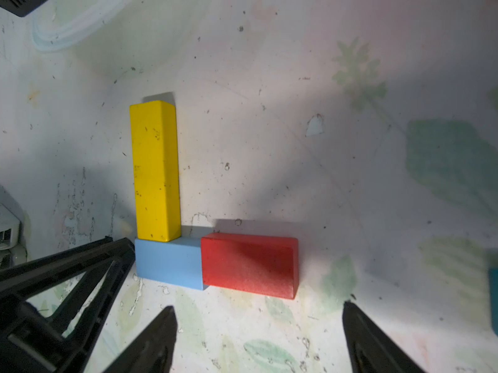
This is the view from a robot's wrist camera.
Input: gripper axis vs the long yellow block located at (x=154, y=171): inside 50 millimetres? Write 1 for yes and 0 for no.
Output: 0
Input: Do you know how far the fingertips are from the light blue block located at (x=167, y=264)? Give it in millimetres. A rough figure will do. Say it as you would aloud.
Output: Seventy-eight millimetres.
Input: Robot, how far forward along the gripper's pointing direction is the red block located at (x=249, y=264) from your fingertips? Give it in millimetres. A rough figure will do. Say it as you would aloud.
Output: Twenty-nine millimetres.
Input: sideways move needed to align with the red block located at (x=249, y=264)? Give it in millimetres. A rough figure will do. Say it as you would aloud.
Output: Left: three millimetres.
